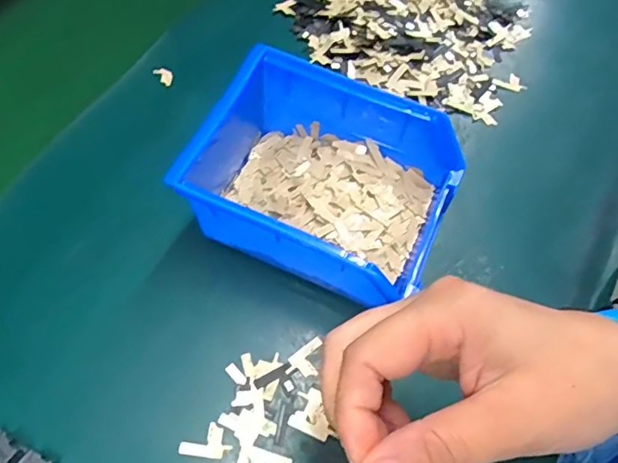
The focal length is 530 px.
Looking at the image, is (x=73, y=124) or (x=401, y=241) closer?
(x=401, y=241)

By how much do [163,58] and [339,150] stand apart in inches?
6.22

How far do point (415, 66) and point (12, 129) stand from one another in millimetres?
290

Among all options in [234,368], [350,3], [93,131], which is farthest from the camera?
[350,3]

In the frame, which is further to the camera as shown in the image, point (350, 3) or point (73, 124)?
point (350, 3)

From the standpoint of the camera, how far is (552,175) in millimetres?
378

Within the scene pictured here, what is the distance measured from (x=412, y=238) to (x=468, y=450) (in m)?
0.17

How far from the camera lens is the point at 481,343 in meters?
0.17

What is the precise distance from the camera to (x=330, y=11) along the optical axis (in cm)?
41.7

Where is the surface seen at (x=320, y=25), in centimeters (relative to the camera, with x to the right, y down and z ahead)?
(0.9, -16.1, 41.2)

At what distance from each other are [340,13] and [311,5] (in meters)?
0.03

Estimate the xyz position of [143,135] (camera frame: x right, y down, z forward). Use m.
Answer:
(-0.114, -0.066, 0.362)

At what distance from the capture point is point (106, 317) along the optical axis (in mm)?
303

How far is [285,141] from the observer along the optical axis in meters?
0.35

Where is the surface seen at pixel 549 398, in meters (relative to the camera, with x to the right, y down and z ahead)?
(0.075, 0.053, 0.165)

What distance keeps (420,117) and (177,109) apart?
17.6 centimetres

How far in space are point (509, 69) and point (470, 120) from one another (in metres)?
0.06

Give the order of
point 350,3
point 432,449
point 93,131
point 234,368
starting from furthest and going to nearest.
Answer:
1. point 350,3
2. point 93,131
3. point 234,368
4. point 432,449

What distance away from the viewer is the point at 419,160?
1.062 feet

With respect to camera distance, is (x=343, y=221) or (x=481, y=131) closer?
(x=343, y=221)

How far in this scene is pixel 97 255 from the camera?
31.9cm

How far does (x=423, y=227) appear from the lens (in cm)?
32.0

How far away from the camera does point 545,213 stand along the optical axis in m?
0.36
